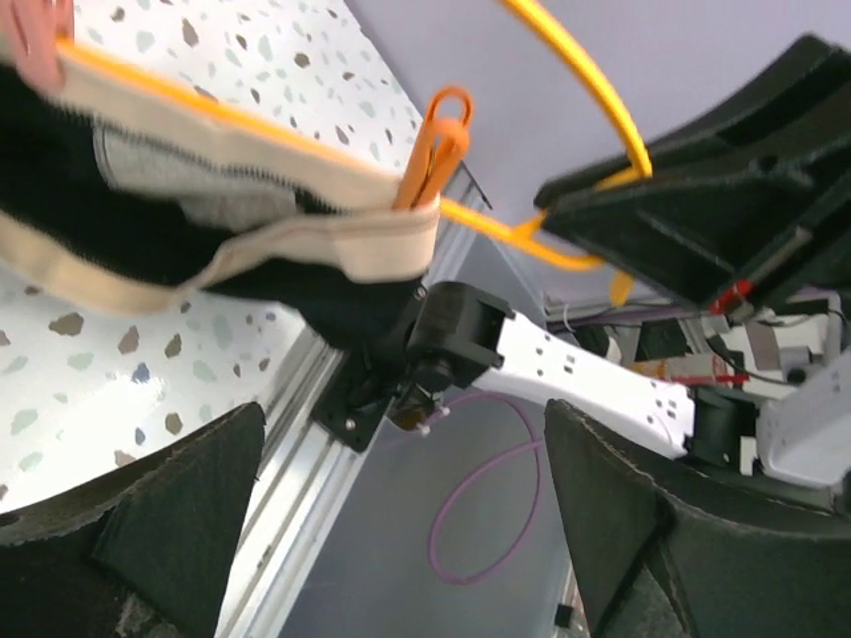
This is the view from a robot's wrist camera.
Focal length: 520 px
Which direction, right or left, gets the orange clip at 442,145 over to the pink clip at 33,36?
left
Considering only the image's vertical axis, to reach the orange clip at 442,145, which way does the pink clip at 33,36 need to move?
down
